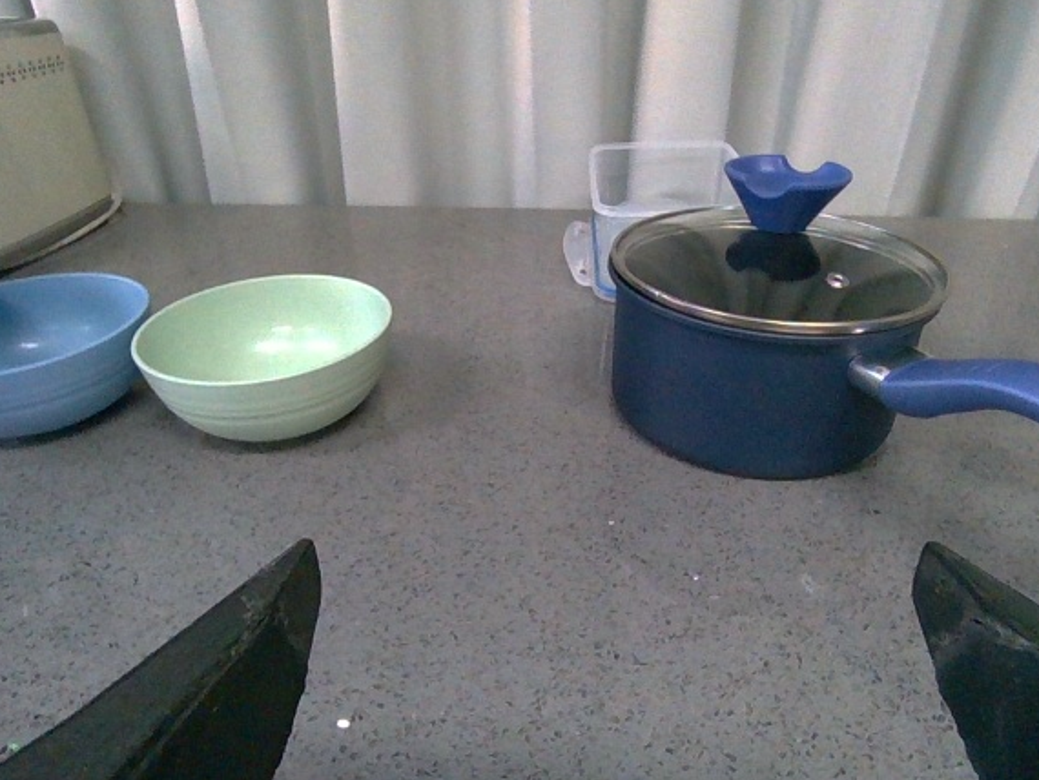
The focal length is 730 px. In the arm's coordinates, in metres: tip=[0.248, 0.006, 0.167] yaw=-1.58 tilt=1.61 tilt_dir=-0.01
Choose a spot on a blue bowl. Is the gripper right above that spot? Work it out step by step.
Blue bowl: pixel (50, 365)
Spot straight below the gripper: below the image
Gap right in the image ≈ -0.260 m
Gap up in the image ≈ 0.249 m
Image right, in the arm's axes = (cos(yaw), sin(yaw)) = (cos(-1.58), sin(-1.58)) = (-0.009, -1.000)
Image up, in the arm's axes = (-sin(yaw), cos(yaw)) = (1.000, -0.009)
Move = gap right × image right + gap up × image up = -0.260 × (-0.009, -1.000) + 0.249 × (1.000, -0.009) = (0.251, 0.258) m
Goal = tip + move = (0.248, 0.006) + (0.251, 0.258) = (0.499, 0.264) m
Length of the move = √(0.251² + 0.258²) = 0.360 m
Lined up (within 0.02 m)? 0.360 ≥ 0.02, so no
